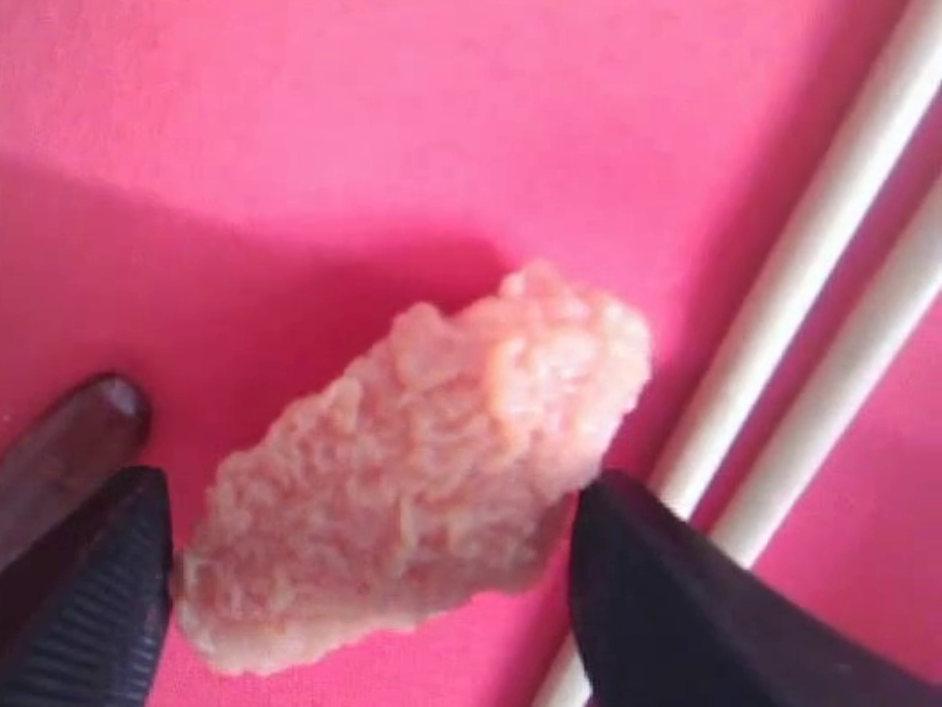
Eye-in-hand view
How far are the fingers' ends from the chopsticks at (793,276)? That's about 6.3cm.
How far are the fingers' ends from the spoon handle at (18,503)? That's about 5.3cm.
